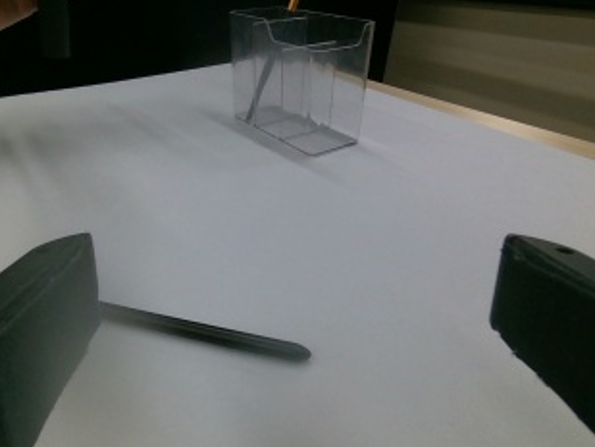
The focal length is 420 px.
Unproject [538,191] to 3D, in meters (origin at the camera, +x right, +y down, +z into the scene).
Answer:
(0.171, -0.023, 0.317)

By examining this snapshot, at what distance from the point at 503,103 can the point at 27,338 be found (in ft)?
5.145

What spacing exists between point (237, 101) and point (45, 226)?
0.225m

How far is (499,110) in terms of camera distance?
4.669 ft

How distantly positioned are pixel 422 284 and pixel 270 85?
8.68 inches

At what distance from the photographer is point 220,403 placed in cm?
15.9

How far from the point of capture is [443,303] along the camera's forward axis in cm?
21.4

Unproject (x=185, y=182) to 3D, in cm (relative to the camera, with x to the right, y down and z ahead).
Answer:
(-8.4, -3.1, 30.9)

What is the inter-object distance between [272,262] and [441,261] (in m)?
0.095

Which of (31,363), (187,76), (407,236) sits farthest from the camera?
(187,76)

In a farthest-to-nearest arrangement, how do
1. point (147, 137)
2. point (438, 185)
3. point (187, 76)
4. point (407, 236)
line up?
point (187, 76) → point (147, 137) → point (438, 185) → point (407, 236)

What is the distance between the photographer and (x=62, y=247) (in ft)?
0.252

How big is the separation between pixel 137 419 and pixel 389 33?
1.329 metres

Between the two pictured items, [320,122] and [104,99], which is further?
[104,99]

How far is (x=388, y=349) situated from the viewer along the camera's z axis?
0.187 m

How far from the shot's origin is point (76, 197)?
0.284m

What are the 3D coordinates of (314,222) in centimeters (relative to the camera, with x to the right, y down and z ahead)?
(1.0, -0.1, 27.0)

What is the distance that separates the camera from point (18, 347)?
5.8 cm

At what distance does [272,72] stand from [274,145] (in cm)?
6.2

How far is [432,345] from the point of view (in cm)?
19.1

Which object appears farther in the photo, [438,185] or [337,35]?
[337,35]

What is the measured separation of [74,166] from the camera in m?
0.324

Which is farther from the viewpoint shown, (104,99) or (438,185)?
(104,99)
